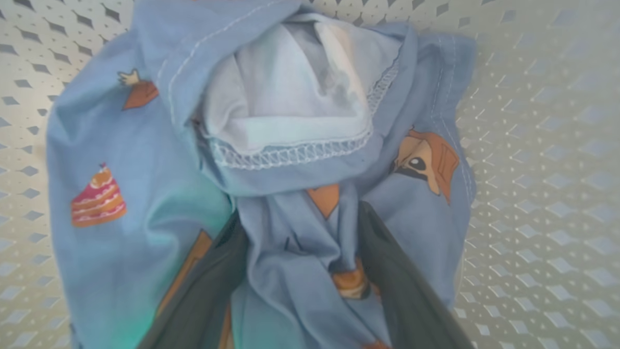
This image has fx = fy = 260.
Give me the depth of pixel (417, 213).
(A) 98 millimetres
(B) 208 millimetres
(A)

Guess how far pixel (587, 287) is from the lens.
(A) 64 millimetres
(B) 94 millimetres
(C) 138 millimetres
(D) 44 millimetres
(B)

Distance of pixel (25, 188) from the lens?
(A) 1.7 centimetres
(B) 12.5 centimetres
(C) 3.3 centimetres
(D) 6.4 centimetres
(B)

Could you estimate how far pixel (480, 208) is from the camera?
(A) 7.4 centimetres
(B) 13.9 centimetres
(B)

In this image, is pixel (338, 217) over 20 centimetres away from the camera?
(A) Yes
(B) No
(B)

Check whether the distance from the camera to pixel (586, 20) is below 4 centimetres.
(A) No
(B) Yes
(A)

